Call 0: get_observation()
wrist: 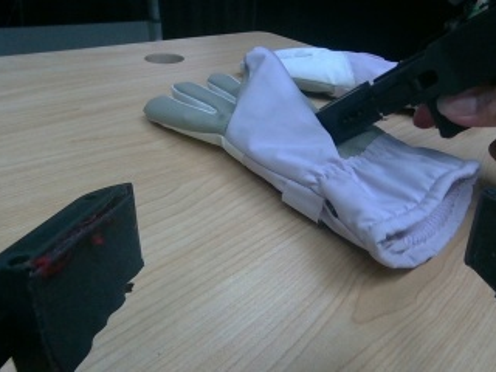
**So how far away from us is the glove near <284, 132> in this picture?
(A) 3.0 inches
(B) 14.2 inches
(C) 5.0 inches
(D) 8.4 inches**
D

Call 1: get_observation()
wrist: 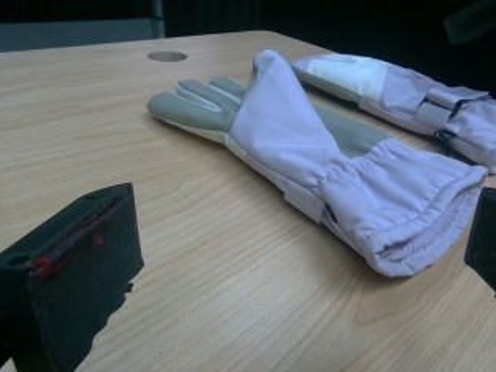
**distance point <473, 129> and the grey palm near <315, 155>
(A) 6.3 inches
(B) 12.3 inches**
A

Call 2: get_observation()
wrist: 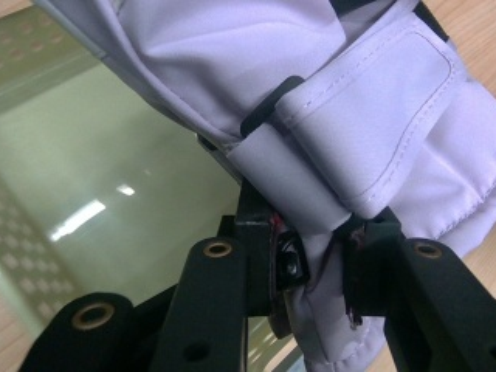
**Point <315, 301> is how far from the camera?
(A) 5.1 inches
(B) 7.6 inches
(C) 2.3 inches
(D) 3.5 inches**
D

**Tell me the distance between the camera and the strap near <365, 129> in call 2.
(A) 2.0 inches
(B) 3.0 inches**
B

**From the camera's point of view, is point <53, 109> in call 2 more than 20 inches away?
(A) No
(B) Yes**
A

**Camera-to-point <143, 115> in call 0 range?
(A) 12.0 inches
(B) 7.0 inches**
A

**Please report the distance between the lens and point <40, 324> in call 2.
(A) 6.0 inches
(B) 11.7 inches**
A

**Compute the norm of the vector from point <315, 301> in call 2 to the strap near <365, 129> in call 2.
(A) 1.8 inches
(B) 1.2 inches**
A

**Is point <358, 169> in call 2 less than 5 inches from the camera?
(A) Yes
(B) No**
A

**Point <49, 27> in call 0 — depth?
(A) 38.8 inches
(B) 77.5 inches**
A

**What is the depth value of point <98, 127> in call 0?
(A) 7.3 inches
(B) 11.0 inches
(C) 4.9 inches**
B

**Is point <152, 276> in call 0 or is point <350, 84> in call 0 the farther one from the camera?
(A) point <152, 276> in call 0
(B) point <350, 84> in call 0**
B

